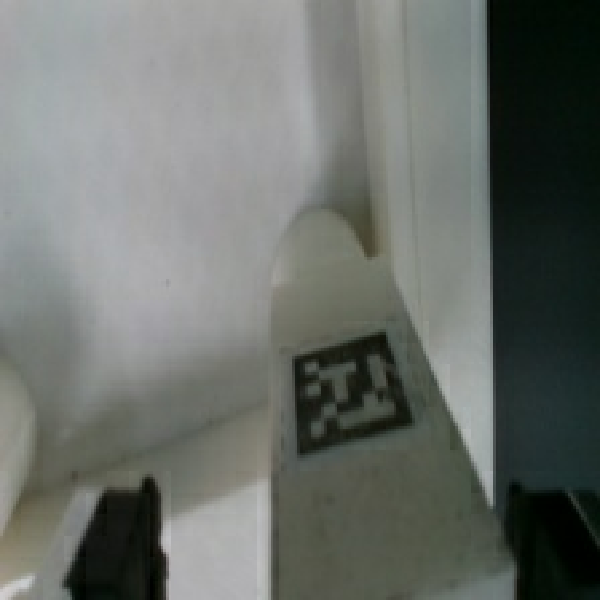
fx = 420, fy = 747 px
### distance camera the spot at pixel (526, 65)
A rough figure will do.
13 centimeters

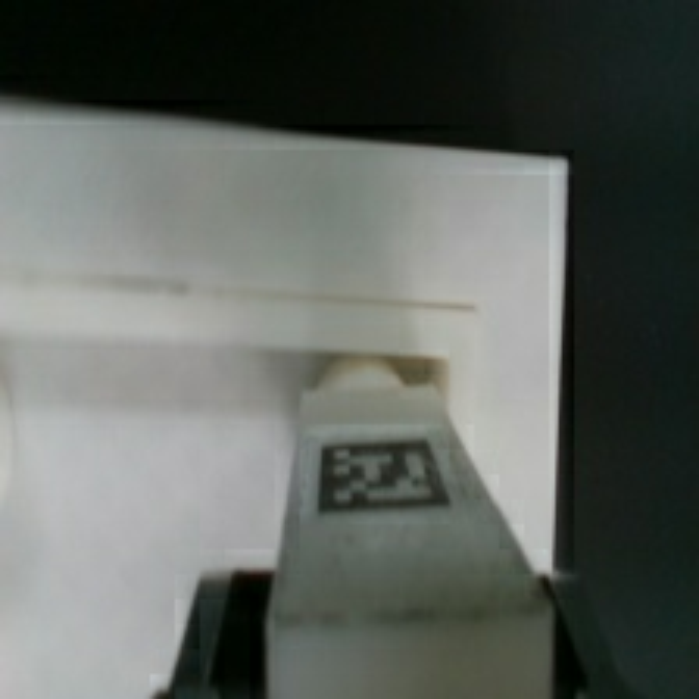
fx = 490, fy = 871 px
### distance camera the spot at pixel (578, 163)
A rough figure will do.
14 centimeters

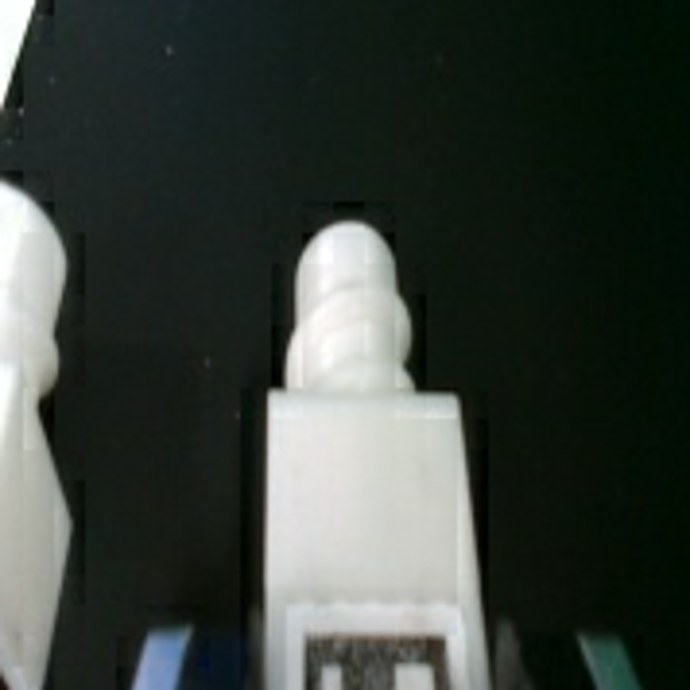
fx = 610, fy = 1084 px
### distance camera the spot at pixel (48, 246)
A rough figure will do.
11 centimeters

